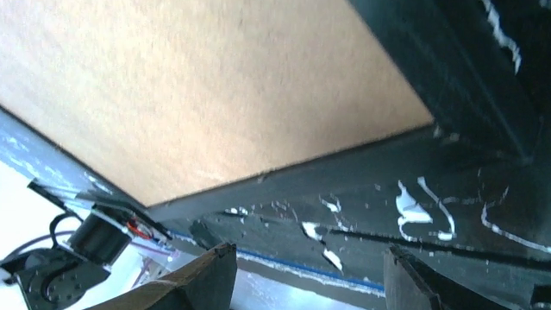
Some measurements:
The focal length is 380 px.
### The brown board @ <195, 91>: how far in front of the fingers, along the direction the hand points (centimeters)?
3.9 centimeters.

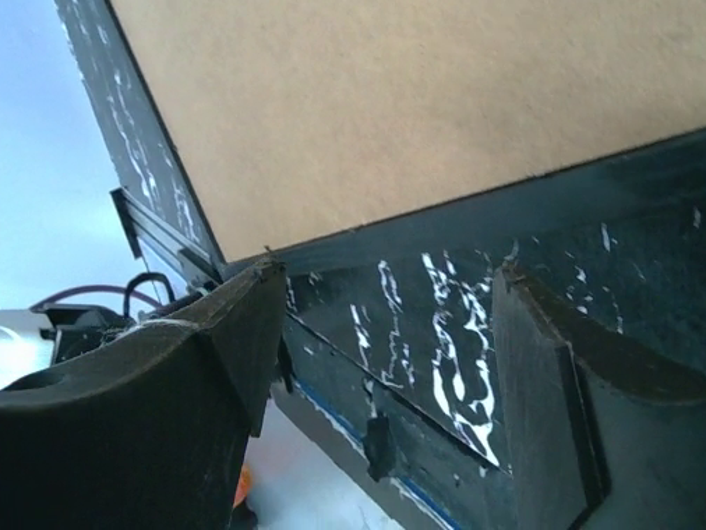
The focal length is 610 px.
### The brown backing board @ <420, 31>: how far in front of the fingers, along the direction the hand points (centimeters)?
8.3 centimeters.

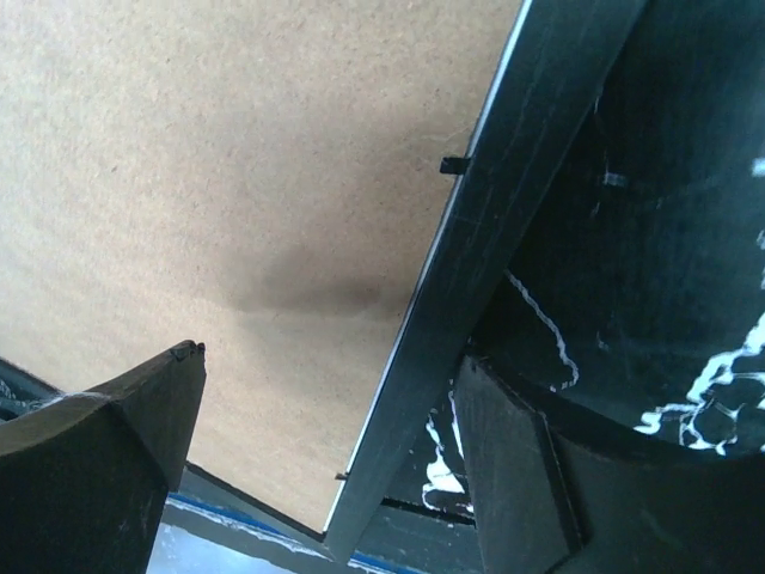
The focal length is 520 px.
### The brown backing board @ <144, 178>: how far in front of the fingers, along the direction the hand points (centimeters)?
4.4 centimeters.

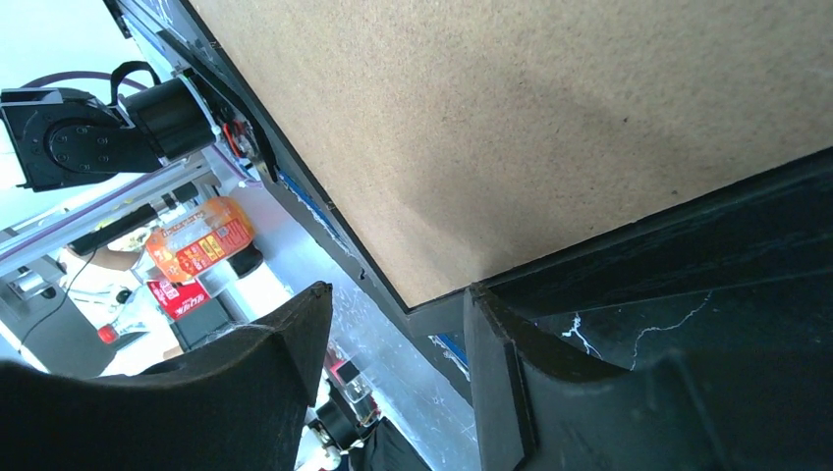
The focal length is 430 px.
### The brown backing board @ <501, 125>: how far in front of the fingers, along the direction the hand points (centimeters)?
0.9 centimeters.

